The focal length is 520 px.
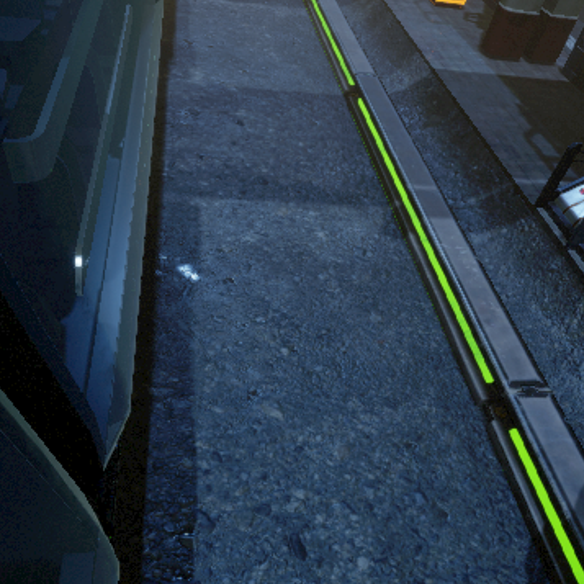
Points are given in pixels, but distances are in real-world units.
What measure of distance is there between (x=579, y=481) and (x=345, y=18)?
50.7 ft

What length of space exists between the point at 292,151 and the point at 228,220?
313 cm

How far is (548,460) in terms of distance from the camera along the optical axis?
21.1 feet

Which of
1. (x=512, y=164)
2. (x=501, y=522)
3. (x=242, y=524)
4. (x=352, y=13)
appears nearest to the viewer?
(x=242, y=524)

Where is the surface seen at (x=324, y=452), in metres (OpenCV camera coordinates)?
(0.43, 2.15, 6.83)

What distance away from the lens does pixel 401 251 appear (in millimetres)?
10256

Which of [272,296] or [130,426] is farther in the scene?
[272,296]

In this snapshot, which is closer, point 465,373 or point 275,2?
point 465,373

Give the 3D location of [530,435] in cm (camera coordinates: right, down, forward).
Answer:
(304, 186, 666)

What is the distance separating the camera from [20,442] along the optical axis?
1.89m

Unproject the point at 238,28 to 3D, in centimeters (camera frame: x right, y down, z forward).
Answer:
(-176, -830, 1730)

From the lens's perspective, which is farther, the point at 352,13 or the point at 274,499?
the point at 352,13

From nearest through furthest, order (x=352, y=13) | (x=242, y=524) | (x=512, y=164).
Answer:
(x=242, y=524) → (x=512, y=164) → (x=352, y=13)

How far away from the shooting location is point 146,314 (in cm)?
808

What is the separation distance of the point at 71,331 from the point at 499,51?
48.8ft

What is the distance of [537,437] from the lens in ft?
21.8

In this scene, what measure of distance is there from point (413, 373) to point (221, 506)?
3598mm

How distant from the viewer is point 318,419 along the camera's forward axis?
283 inches

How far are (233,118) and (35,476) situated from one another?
1207cm

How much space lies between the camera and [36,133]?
9.14ft

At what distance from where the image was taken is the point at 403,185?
35.5 ft

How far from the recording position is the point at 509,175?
1080cm

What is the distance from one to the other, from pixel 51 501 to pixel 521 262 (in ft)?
30.3
